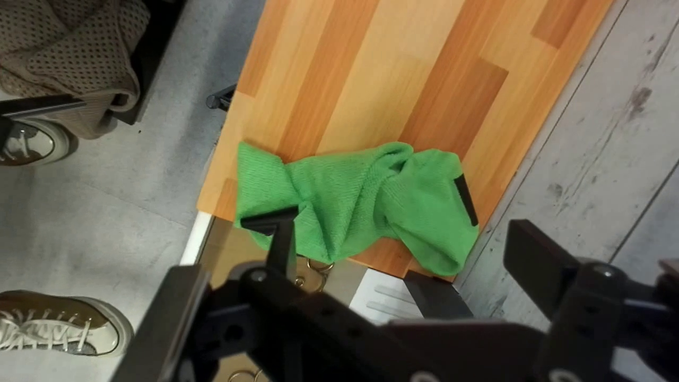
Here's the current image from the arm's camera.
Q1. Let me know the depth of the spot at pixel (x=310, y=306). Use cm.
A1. Depth: 9.2 centimetres.

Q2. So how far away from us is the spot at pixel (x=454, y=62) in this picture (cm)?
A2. That's 30.2 centimetres.

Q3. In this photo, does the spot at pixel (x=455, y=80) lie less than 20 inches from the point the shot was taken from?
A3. Yep

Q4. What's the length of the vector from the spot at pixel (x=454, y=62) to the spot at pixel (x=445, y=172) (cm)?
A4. Roughly 8.5 centimetres in a straight line.

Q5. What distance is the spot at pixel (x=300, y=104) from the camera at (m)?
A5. About 0.306 metres.

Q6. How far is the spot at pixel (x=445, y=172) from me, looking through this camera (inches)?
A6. It's roughly 12.3 inches from the lens.

